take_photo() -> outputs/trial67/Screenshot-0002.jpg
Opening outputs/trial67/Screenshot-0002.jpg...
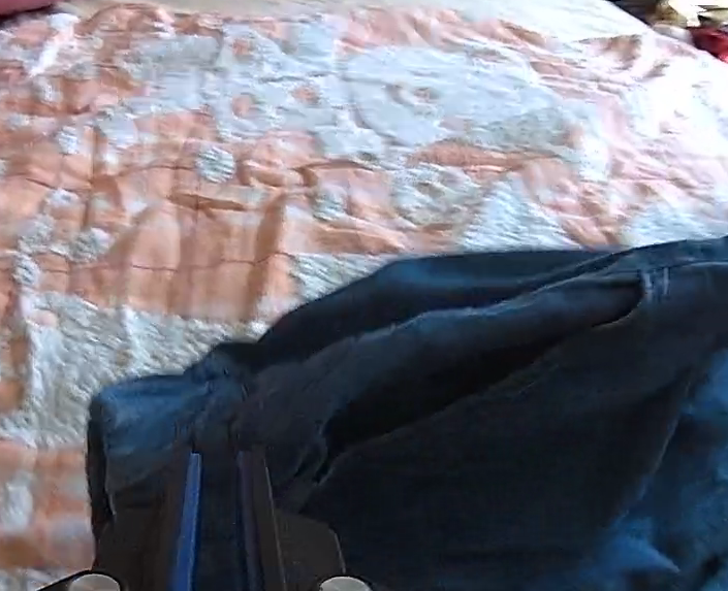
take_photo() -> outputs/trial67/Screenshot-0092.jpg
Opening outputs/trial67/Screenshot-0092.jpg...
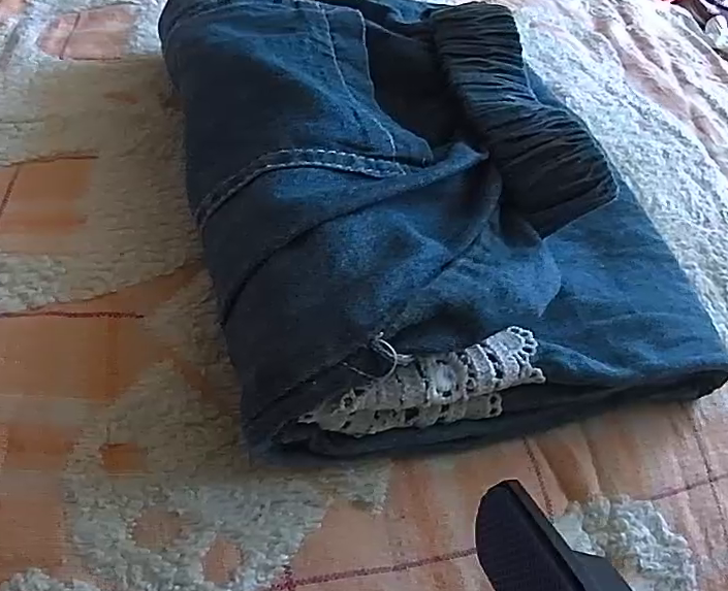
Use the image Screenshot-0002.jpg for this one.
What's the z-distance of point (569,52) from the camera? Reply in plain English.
About 61.7 cm.
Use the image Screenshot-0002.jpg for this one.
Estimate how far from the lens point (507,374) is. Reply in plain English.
15.3 cm or so.
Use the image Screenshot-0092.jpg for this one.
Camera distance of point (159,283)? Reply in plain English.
Looks like 17.7 cm.
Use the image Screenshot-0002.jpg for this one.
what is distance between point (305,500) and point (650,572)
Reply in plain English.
About 11.8 cm.
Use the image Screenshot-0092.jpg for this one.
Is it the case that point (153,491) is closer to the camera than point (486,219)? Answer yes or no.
yes
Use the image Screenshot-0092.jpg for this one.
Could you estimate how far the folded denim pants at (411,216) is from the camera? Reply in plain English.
It's about 16.0 cm away.
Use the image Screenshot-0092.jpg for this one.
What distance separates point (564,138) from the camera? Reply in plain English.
Roughly 18.3 cm from the viewpoint.
